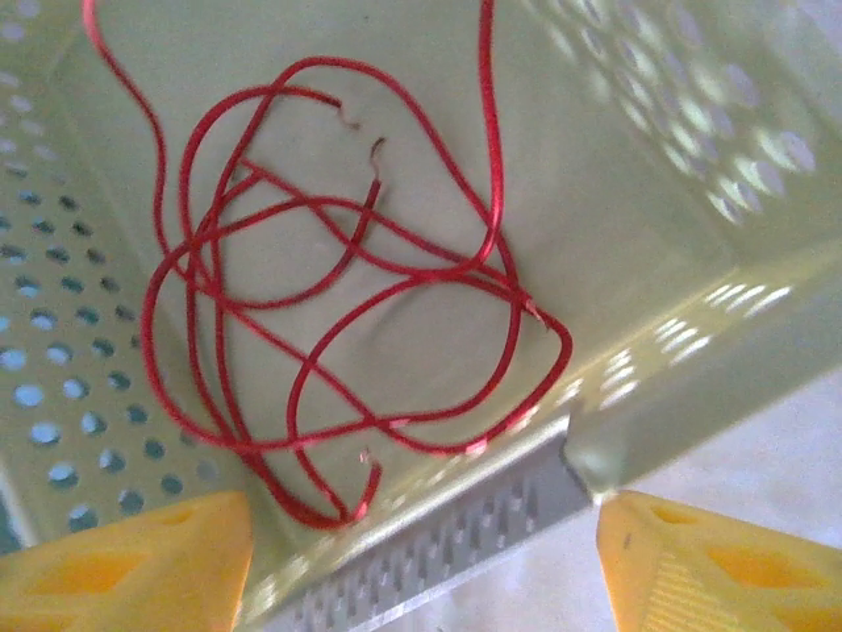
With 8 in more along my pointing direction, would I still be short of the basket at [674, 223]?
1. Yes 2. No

2.

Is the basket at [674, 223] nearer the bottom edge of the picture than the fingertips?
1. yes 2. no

2.

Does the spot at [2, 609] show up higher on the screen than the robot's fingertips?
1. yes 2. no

2.

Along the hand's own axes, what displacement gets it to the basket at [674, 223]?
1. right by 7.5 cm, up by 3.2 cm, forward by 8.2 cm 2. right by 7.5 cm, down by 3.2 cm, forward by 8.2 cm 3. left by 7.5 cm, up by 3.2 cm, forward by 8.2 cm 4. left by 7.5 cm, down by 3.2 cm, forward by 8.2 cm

1.

